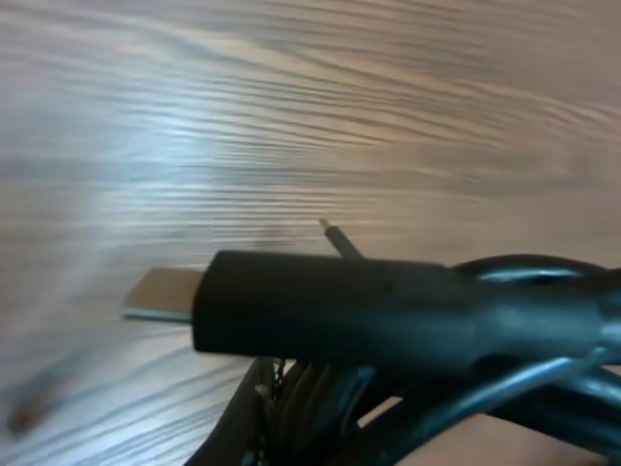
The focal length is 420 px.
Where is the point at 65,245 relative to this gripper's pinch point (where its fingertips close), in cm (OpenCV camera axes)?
(-11.1, -2.8, 9.8)

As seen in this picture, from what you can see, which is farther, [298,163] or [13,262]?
[298,163]

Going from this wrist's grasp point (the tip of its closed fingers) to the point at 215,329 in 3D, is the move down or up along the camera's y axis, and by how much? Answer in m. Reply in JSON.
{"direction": "up", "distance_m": 0.020}

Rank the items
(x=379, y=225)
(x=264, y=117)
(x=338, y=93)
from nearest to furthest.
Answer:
(x=264, y=117), (x=338, y=93), (x=379, y=225)

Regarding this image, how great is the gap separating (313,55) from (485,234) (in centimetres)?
19.8

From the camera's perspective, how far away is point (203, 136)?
0.22m

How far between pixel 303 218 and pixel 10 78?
0.16 meters

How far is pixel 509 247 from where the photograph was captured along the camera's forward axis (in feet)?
1.18

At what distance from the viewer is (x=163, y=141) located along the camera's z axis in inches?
8.40

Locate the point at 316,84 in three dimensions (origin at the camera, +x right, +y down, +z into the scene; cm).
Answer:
(0.3, -9.1, 25.7)

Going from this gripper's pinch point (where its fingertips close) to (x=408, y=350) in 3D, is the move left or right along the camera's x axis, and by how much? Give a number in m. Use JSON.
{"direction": "right", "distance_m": 0.017}

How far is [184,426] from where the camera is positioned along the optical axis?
0.23 meters

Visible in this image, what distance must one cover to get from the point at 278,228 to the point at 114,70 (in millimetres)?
118

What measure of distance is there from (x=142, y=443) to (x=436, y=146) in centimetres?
26.7

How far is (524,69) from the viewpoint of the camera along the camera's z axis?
35.9 centimetres

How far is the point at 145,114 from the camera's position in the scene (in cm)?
20.8

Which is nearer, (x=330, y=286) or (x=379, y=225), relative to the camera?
(x=330, y=286)

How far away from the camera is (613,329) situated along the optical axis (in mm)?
62

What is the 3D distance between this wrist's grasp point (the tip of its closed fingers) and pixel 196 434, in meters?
0.17

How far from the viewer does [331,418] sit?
6.7 cm

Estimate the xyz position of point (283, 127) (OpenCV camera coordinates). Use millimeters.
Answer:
(-16, -62, 247)

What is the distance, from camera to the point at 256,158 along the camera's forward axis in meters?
0.24

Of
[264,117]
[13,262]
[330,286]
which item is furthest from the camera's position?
[264,117]

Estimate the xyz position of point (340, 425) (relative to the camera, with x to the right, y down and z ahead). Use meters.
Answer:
(0.005, 0.030, 0.065)

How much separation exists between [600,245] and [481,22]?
0.26m

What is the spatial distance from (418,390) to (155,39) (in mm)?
211
